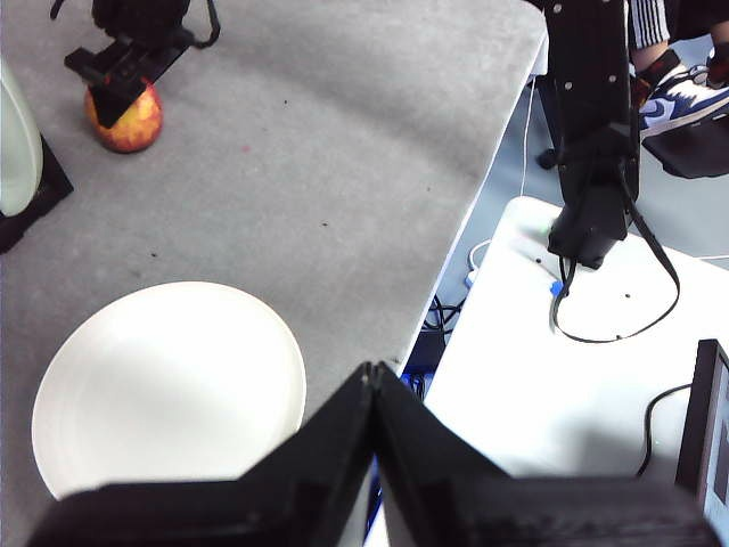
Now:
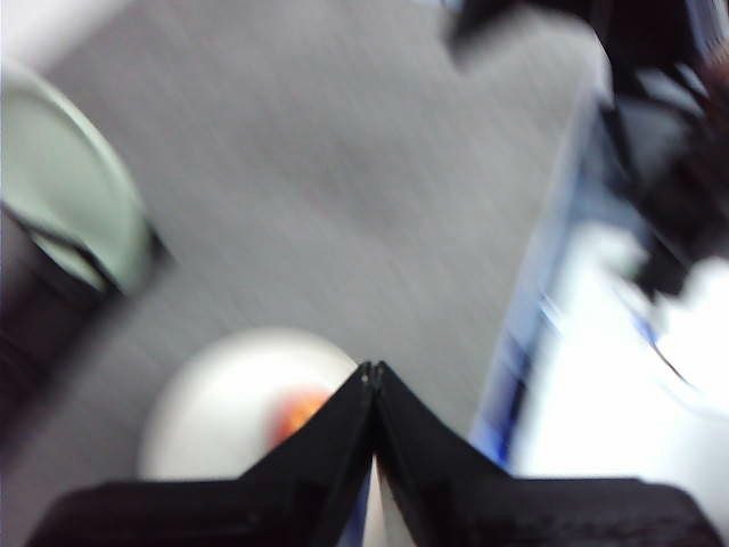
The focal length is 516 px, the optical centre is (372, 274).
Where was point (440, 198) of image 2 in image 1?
[369, 152]
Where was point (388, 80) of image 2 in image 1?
[322, 22]
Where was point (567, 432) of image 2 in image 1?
[479, 386]
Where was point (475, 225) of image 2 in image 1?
[403, 181]
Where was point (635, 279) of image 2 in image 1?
[551, 243]
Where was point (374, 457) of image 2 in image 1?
on the gripper
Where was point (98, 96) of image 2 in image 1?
out of view
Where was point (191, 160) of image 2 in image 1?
hidden
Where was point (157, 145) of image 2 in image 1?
[59, 69]
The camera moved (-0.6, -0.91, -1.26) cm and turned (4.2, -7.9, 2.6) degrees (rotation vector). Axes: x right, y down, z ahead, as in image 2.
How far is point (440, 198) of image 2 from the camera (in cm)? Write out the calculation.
In image 1: (369, 152)
Lens distortion: small
Without the rotation = (369, 152) rotated by (-4.2, 7.9, -2.6) degrees = (435, 189)
Shift in y = 189 - 198 = -9 px, too small to triangulate
Depth by eye ≈ 60.5 cm
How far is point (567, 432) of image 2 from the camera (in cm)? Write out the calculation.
In image 1: (479, 386)
Lens distortion: small
Without the rotation = (479, 386) rotated by (-4.2, 7.9, -2.6) degrees = (565, 425)
Shift in y = 425 - 432 = -7 px, too small to triangulate
Depth by eye ≈ 44.3 cm
